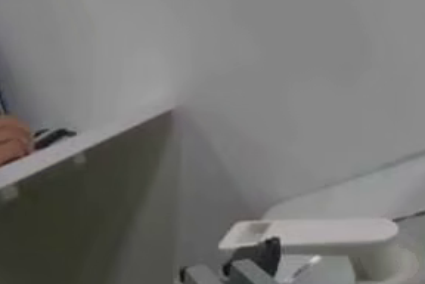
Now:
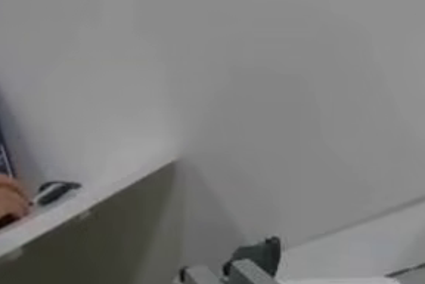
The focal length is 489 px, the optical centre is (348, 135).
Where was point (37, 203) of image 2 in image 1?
[33, 146]
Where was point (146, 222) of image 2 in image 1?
[142, 171]
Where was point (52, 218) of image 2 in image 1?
[45, 158]
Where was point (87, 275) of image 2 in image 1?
[84, 223]
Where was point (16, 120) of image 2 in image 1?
[10, 66]
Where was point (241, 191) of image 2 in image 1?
[237, 142]
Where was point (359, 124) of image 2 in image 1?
[357, 76]
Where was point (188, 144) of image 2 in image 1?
[184, 93]
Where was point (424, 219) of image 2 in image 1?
[420, 172]
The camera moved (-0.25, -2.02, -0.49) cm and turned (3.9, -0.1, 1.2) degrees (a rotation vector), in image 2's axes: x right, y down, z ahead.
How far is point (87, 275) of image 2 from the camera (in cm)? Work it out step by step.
Match in image 1: (84, 223)
Lens distortion: small
Corrected for the turn = (84, 223) rotated by (-3.9, 0.1, -1.2) degrees = (83, 263)
Disparity in y = 263 - 275 = -12 px
Pixels from centre = 263 - 135 = 128 px
Depth = (focal length · move down - pixels from centre · move ahead) / disparity = (489 · (-2.02) - 128 · (-0.49)) / (-12) = (-987.78 - (-62.72)) / (-12) = -925.06 / (-12) = 77.1 cm
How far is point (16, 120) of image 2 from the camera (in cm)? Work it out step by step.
Match in image 1: (10, 66)
Lens distortion: too large to triangulate
Depth ≈ 73.8 cm
